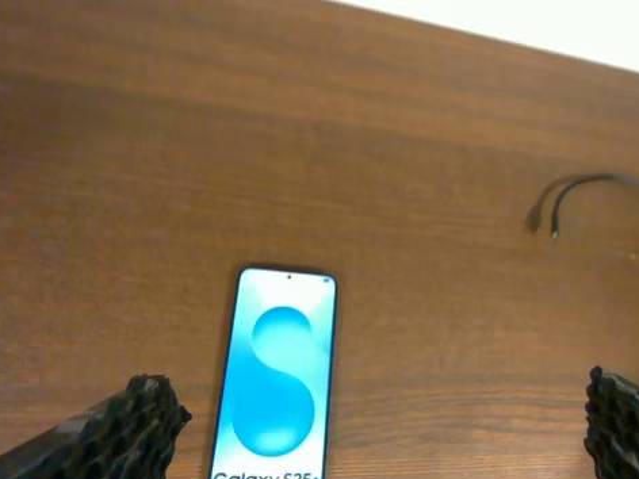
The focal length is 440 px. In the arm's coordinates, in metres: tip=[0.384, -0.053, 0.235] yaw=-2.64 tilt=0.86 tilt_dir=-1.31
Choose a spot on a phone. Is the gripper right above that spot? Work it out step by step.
Phone: at (272, 413)
Going straight down, the gripper lands at: (293, 410)
Offset right in the picture ≈ -0.014 m
Offset up in the picture ≈ -0.003 m
Picture right, in the arm's axes = (cos(yaw), sin(yaw)) = (cos(-2.64), sin(-2.64)) = (-0.877, -0.481)
Picture up, in the arm's axes = (-sin(yaw), cos(yaw)) = (0.481, -0.877)
Move = offset right * picture right + offset up * picture up = -0.014 * (-0.877, -0.481) + (-0.003) * (0.481, -0.877) = (0.011, 0.009) m
Goal = tip + move = (0.384, -0.053) + (0.011, 0.009) = (0.395, -0.044) m
Length of the move = sqrt(0.011^2 + 0.009^2) = 0.014 m
Lined up (within 0.02 m)? 0.014 < 0.02, so yes
